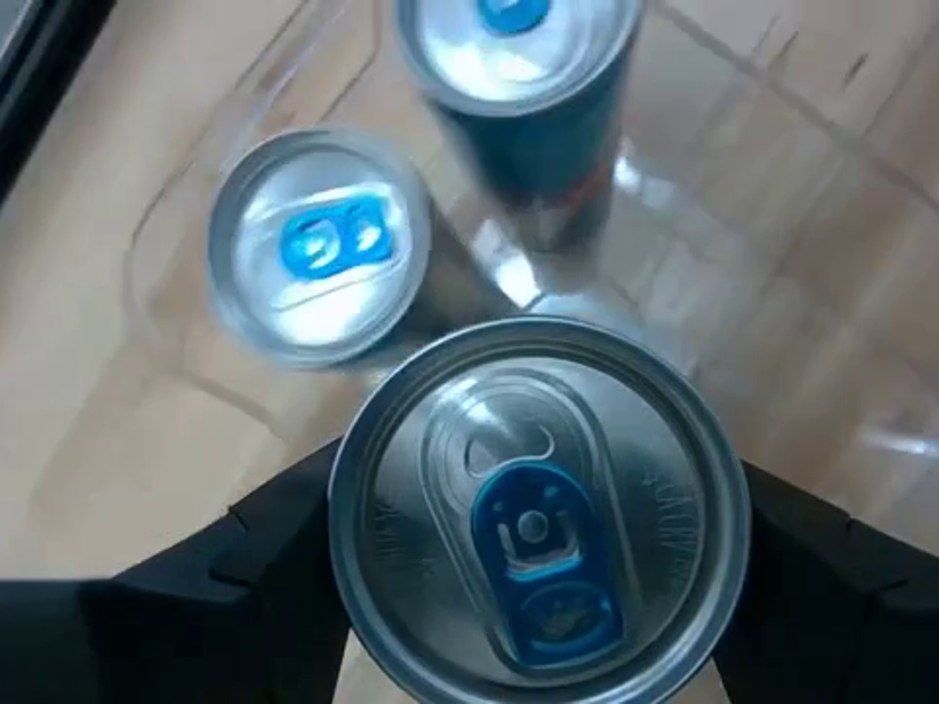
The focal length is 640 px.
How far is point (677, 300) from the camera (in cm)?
25.5
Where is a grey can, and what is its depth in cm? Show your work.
Pixel: (343, 272)
Edge pixels: (236, 334), (429, 197)
Span in pixels = √((429 - 236)² + (334 - 197)²) = 237 px
Real span ≈ 5.2 cm
Depth = focal length · real span / span in pixels = 640 · 5.2 / 237 = 14.0 cm
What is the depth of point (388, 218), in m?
0.136
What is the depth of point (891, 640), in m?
0.055
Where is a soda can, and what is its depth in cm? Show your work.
Pixel: (538, 495)
Edge pixels: (329, 508), (748, 508)
Span in pixels = 748 - 329 = 419 px
Real span ≈ 5.2 cm
Depth = focal length · real span / span in pixels = 640 · 5.2 / 419 = 7.9 cm
